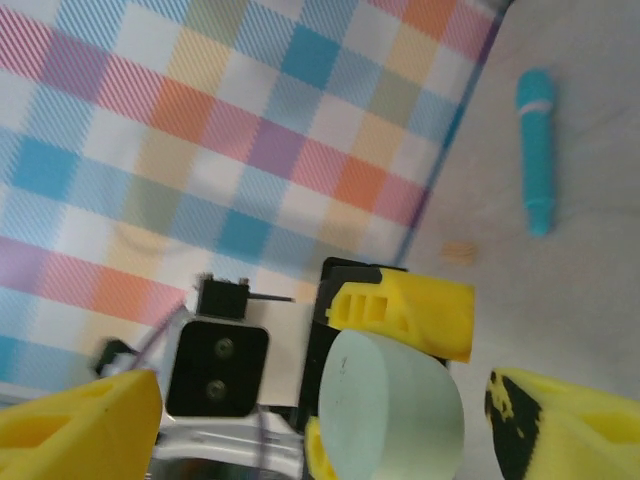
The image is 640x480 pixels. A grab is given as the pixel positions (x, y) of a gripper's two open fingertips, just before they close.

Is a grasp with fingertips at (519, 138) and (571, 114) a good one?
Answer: Yes

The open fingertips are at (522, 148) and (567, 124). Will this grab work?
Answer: Yes

